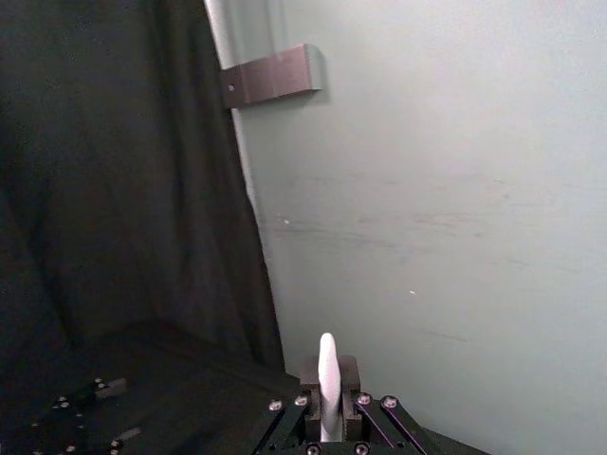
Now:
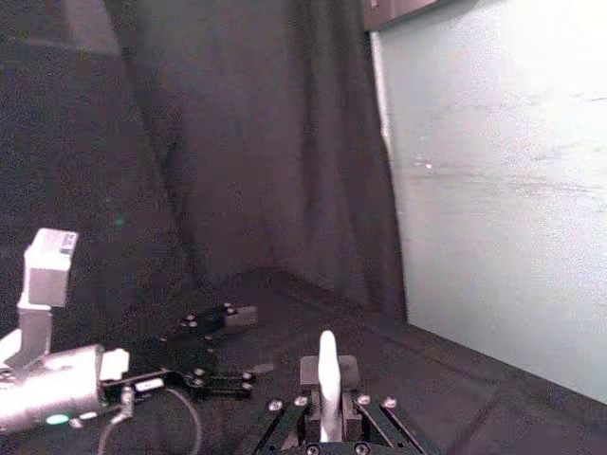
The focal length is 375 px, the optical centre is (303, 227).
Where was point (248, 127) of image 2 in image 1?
[121, 192]
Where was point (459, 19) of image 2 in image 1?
[299, 110]
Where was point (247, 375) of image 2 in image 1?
[115, 443]
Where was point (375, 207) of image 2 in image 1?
[245, 255]
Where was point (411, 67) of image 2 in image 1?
[267, 141]
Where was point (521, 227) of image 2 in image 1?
[357, 273]
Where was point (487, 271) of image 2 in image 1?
[337, 307]
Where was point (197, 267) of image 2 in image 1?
[72, 328]
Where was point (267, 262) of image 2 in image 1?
[146, 314]
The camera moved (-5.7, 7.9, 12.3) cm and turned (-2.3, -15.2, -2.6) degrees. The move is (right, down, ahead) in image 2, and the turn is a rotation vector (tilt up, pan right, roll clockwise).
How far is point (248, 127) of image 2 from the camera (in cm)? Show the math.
Same point in image 1: (121, 192)
Lens distortion: small
Without the rotation = (121, 192) rotated by (2.3, 15.2, 2.6) degrees = (234, 175)
Parallax in y = 175 − 127 = 48 px
Pixels from centre = 175 − 227 = -52 px
Depth = (focal length × move down − pixels from centre × move ahead) ÷ parallax = (375 × 7.9 − (-52) × 12.3) ÷ 48 = (2962.5 − (-639.6)) ÷ 48 = 3602.1 ÷ 48 = 75.0 cm
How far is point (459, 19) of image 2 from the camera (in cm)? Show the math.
Same point in image 1: (299, 110)
Lens distortion: small
Without the rotation = (299, 110) rotated by (2.3, 15.2, 2.6) degrees = (407, 91)
Parallax in y = 91 − 19 = 72 px
Pixels from centre = 91 − 227 = -136 px
Depth = (focal length × move down − pixels from centre × move ahead) ÷ parallax = (375 × 7.9 − (-136) × 12.3) ÷ 72 = (2962.5 − (-1672.8)) ÷ 72 = 4635.3 ÷ 72 = 64.4 cm
